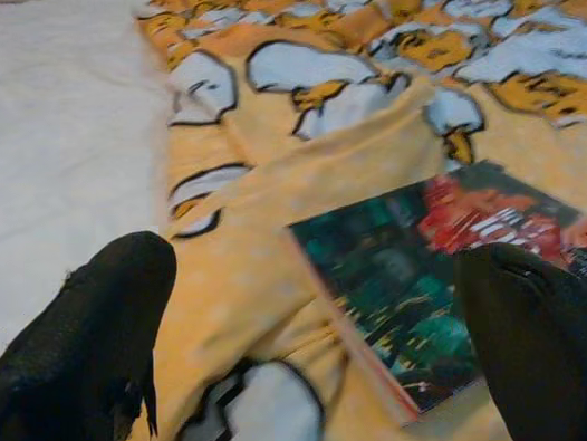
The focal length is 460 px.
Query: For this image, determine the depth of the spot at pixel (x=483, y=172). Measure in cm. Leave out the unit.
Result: 37.6
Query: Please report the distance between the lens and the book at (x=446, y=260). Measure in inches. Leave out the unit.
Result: 11.8
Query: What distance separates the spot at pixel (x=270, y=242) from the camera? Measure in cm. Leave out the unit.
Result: 29.3
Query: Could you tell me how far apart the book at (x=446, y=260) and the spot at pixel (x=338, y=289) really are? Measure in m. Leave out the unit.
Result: 0.078
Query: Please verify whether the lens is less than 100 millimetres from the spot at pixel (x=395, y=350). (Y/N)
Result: N.
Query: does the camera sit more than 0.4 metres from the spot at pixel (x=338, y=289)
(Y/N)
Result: N.
